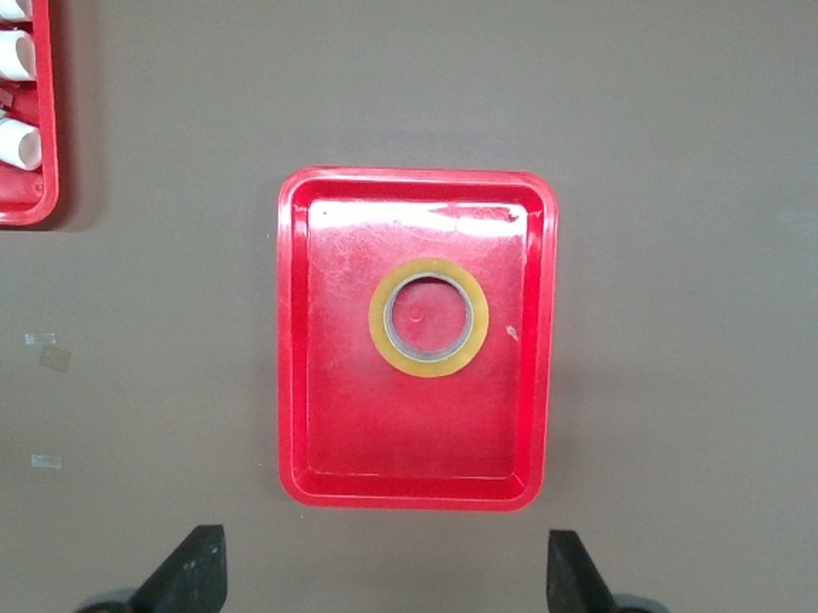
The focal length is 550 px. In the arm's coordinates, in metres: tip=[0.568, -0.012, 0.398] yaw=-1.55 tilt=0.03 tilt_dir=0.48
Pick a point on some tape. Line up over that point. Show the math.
Tape: pixel (439, 362)
Spot straight below the gripper: (417, 372)
Offset right in the picture ~ 0.020 m
Offset up in the picture ~ 0.010 m
Picture right, in the arm's axes = (cos(yaw), sin(yaw)) = (cos(-1.55), sin(-1.55)) = (0.021, -1.000)
Picture up, in the arm's axes = (-sin(yaw), cos(yaw)) = (1.000, 0.021)
Move = offset right * picture right + offset up * picture up = 0.020 * (0.021, -1.000) + 0.010 * (1.000, 0.021) = (0.010, -0.020) m
New position = tip + move = (0.568, -0.012) + (0.010, -0.020) = (0.578, -0.032) m
Distance to move = sqrt(0.010**2 + (-0.020)**2) = 0.022 m
Lined up to begin with (within 0.02 m)? 0.022 >= 0.02, so no
